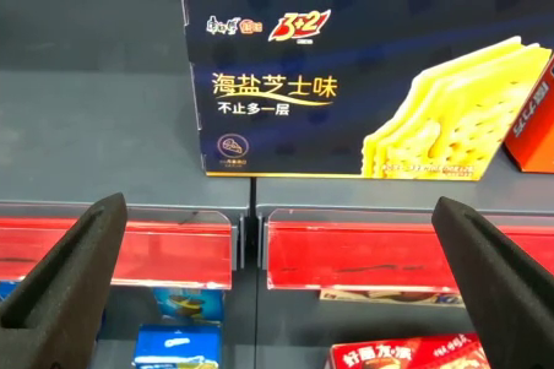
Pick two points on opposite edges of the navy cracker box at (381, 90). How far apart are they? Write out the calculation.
Physical span ~ 15.6 cm
Opposite edges: (195, 90), (531, 90)
Apparent span = 531 - 195 = 336 px
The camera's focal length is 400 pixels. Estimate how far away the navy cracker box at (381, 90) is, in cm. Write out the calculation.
Depth = focal length * physical span / apparent span = 400 * 15.6 / 336 = 18.6 cm
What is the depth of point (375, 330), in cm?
57.2
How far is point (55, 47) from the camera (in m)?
0.319
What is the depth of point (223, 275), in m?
0.227
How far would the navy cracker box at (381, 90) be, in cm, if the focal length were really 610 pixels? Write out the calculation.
Depth = focal length * physical span / apparent span = 610 * 15.6 / 336 = 28.3 cm
